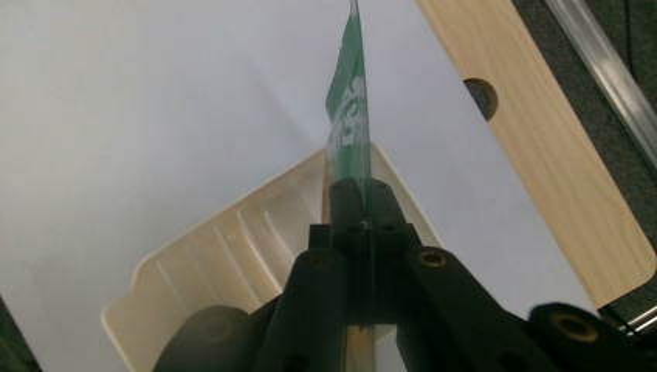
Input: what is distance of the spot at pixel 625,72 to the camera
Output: 41.5 inches
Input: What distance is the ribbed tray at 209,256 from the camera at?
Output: 12.1 inches
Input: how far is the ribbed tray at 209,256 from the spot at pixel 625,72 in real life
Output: 53.2 inches
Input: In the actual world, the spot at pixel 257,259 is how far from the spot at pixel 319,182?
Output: 3.8 inches
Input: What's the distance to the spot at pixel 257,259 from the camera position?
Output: 12.8 inches
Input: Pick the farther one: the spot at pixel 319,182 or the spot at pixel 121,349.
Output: The spot at pixel 319,182
